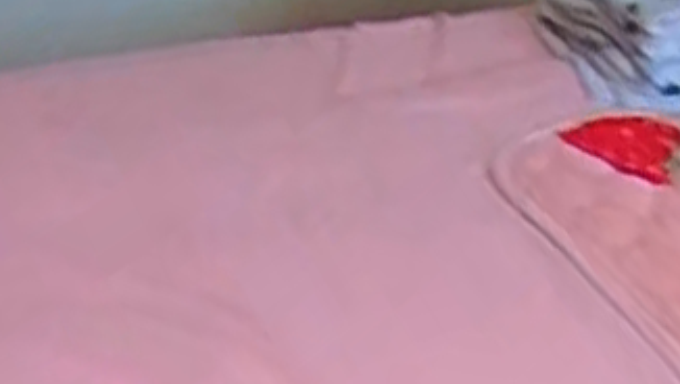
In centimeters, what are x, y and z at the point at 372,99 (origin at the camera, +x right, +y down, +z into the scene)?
(2.5, -7.2, 98.6)

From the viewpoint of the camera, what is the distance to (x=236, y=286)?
0.749 m

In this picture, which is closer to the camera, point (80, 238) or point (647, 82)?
point (80, 238)

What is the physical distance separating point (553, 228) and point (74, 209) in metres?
0.316

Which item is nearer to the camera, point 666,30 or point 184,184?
point 184,184

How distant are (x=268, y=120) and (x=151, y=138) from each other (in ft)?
0.329

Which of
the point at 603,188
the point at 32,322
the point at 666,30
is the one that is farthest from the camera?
the point at 666,30

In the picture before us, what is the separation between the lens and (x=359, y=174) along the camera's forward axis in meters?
0.871

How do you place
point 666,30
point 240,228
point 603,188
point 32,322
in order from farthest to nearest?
point 666,30 > point 603,188 > point 240,228 > point 32,322

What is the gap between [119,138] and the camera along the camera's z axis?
2.792 ft

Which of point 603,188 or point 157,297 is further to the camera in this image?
point 603,188

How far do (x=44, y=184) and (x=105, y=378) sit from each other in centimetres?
17.4

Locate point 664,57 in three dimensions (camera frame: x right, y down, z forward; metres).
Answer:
(0.251, -0.104, 0.990)

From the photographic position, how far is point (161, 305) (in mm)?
726

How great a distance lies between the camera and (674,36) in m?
0.990

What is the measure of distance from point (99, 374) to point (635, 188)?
1.361 ft

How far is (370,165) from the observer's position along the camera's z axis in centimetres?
88.3

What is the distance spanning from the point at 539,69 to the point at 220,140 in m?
0.315

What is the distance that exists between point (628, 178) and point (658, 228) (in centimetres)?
5.6

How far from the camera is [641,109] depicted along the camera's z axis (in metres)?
1.008

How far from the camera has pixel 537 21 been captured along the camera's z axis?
1.124 m

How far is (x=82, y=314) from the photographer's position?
71.7 centimetres

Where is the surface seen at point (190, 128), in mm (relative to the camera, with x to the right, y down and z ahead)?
(-107, -46, 901)
